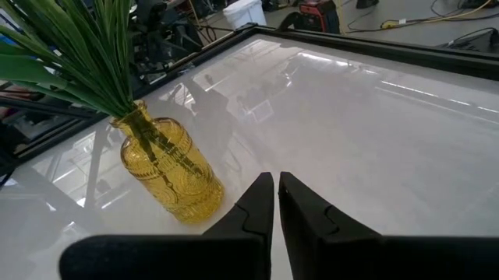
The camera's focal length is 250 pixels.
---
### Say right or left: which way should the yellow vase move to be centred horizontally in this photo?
right

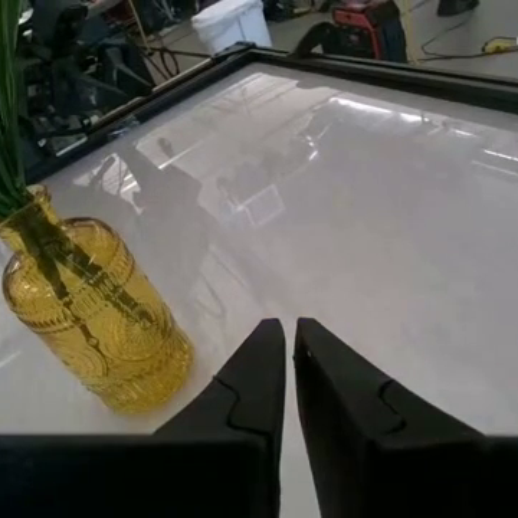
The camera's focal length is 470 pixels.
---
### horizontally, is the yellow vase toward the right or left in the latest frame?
left

